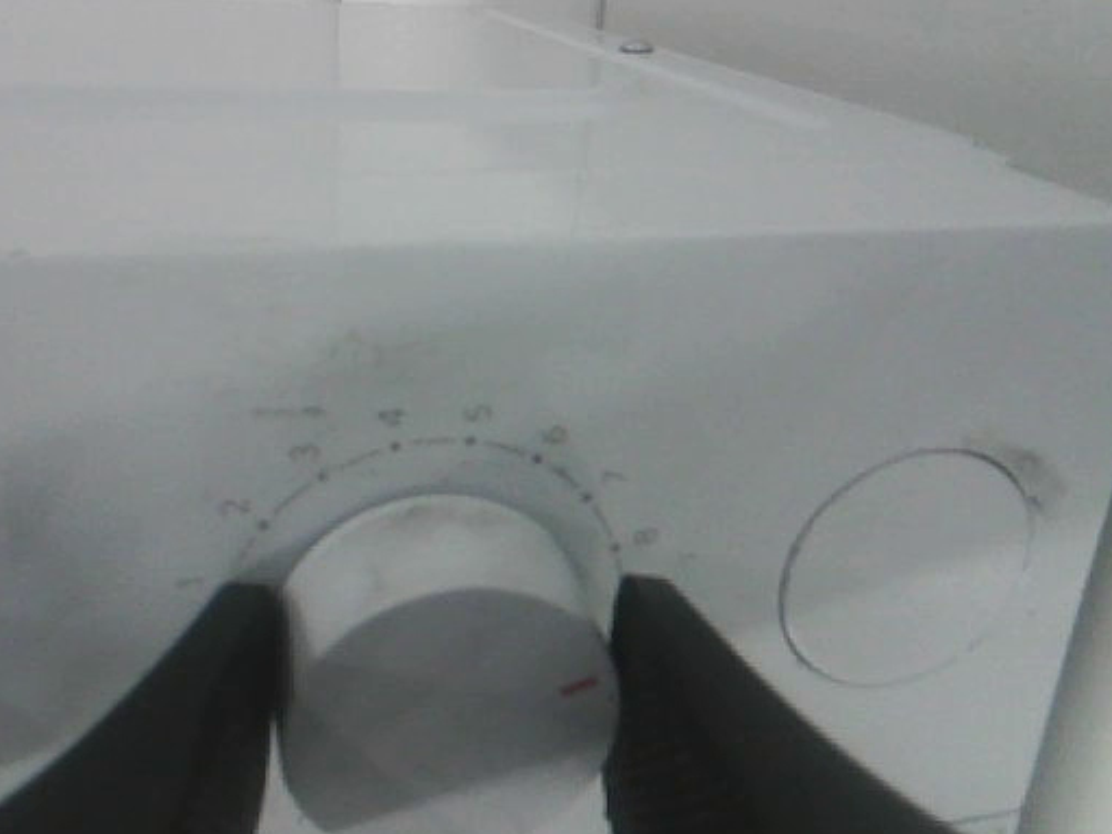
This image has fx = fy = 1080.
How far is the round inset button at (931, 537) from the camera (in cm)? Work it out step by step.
Physical span: about 3.6 cm
Edges: (809, 668), (998, 466)
Span in pixels = sqrt((998 - 809)^2 + (668 - 466)^2) = 277 px
Distance from the camera = focal length * physical span / span in pixels = 1080 * 3.6 / 277 = 14.0 cm
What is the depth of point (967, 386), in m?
0.135
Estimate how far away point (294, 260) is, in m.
0.111
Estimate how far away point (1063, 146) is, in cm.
17.4
